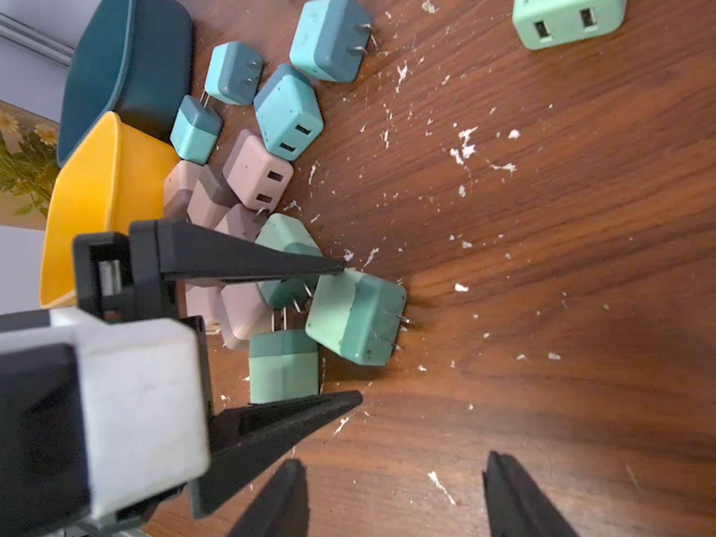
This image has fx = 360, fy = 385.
In its own frame, the gripper should go toward the loose plugs seen at (x=286, y=110) by 69 mm to the left and 70 mm up.
The forward distance from the fingertips along the approach axis to the loose plugs seen at (x=286, y=110) is 209 mm.
